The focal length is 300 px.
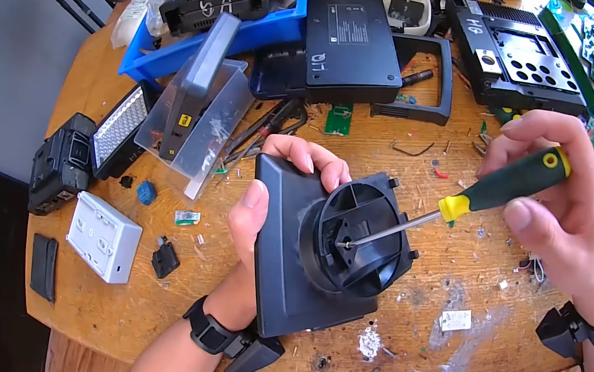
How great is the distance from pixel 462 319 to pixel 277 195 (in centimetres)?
22.1

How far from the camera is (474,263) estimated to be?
0.26 metres

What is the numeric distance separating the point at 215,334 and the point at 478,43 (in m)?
0.41

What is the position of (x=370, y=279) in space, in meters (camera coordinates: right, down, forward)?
(0.057, 0.074, 0.223)

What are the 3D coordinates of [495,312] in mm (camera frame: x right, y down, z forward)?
(200, 132, 236)

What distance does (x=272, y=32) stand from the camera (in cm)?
33.0

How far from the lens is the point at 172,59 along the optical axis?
1.260 feet

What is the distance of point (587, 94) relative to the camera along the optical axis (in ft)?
0.79

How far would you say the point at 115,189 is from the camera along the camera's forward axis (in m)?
0.42

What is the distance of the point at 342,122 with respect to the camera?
1.107ft

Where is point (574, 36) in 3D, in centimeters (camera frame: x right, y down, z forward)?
(39.0, -22.9, 24.8)

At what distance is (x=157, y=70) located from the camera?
1.309 ft

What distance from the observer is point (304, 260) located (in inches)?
8.34

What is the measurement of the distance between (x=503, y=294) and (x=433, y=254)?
0.09m

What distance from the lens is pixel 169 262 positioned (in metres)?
0.35

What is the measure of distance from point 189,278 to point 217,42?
0.27 m

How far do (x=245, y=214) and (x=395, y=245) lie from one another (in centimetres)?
13.4
